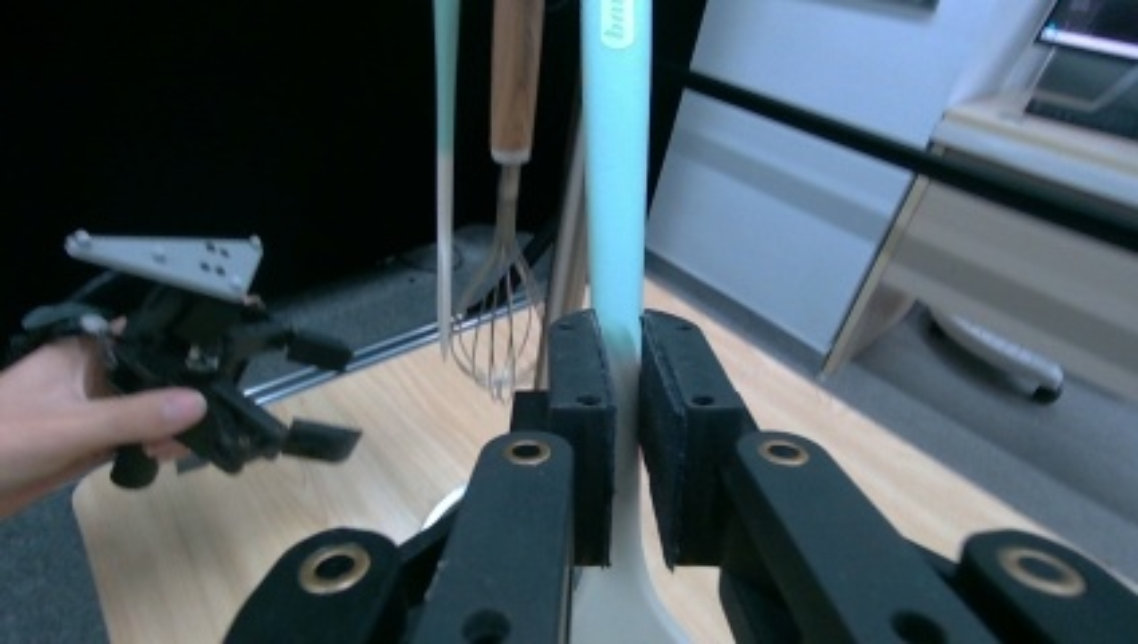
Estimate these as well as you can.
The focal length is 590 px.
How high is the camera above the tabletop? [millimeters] 372
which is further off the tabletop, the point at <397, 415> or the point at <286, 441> point at <286, 441>
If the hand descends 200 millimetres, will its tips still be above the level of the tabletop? Yes
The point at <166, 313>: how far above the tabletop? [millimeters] 180
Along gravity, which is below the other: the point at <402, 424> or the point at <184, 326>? point at <402, 424>
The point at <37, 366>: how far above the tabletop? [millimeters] 148
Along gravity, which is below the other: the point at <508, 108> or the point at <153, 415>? point at <153, 415>
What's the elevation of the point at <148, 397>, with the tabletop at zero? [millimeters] 148
